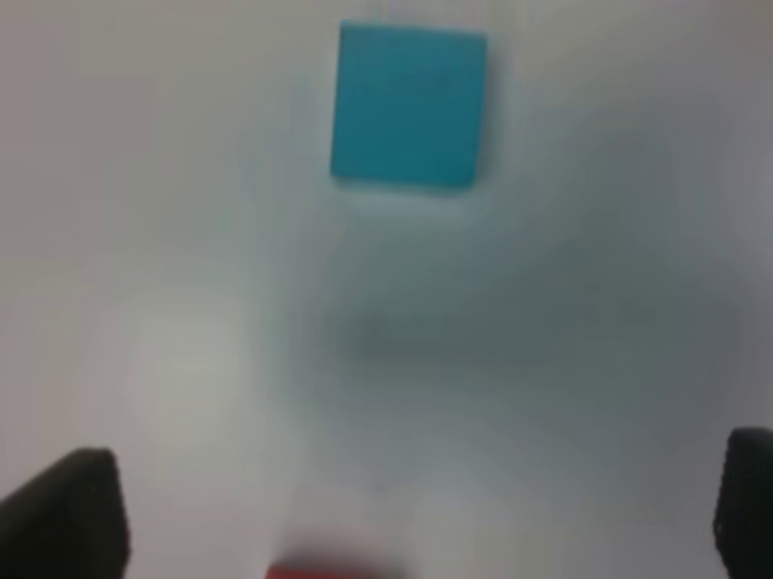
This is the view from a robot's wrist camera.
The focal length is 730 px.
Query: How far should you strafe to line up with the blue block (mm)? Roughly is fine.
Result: Roughly 6 mm right.
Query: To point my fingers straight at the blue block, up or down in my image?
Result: Up, toward the blue block.
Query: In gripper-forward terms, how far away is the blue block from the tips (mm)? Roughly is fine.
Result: Approximately 115 mm.
